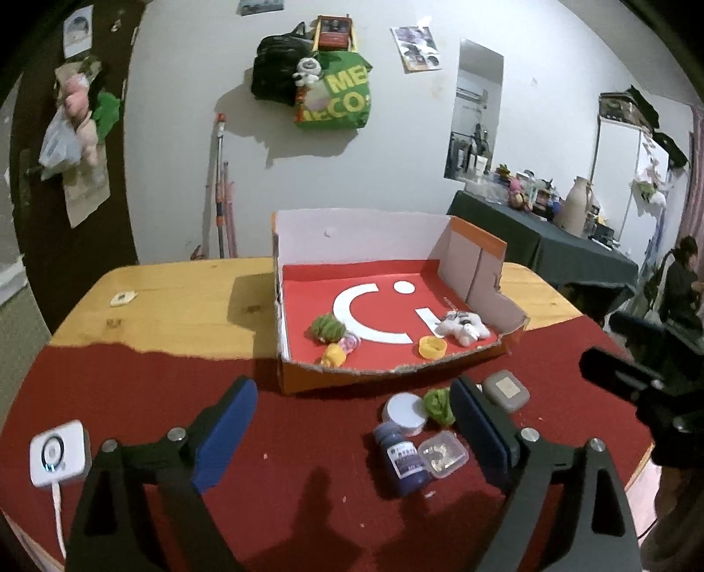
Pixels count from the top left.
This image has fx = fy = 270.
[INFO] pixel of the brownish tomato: no brownish tomato in view
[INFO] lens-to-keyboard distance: not visible
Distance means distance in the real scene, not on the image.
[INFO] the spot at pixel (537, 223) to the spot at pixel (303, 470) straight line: 124.4 cm
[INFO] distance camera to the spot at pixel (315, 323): 28.2 cm
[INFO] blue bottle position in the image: (402, 457)
